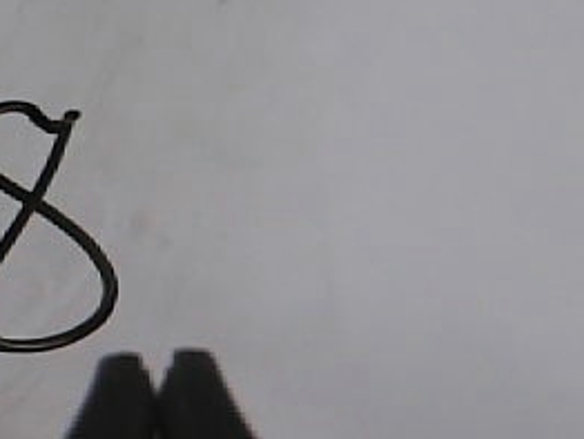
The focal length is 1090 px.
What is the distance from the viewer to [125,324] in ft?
1.00

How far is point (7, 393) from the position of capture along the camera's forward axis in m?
0.31

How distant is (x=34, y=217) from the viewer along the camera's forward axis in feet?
1.06

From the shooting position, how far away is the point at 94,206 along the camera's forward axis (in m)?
0.32

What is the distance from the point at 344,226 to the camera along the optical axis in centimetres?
30.4

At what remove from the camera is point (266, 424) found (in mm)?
289

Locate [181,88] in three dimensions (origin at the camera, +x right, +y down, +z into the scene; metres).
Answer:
(-0.033, -0.040, 0.328)

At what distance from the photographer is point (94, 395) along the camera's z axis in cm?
10.6

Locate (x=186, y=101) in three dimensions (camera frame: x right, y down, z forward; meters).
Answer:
(-0.032, -0.036, 0.326)

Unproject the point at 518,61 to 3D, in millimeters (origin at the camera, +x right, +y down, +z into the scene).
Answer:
(62, -44, 309)

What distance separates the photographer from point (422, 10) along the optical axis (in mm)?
321

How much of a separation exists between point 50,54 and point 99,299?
0.09 m

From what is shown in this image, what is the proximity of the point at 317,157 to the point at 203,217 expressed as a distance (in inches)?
1.44

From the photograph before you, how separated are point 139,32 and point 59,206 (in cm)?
6.1

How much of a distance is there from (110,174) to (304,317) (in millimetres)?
74

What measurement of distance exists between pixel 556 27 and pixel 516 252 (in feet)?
0.22

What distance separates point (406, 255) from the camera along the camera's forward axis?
0.30 metres
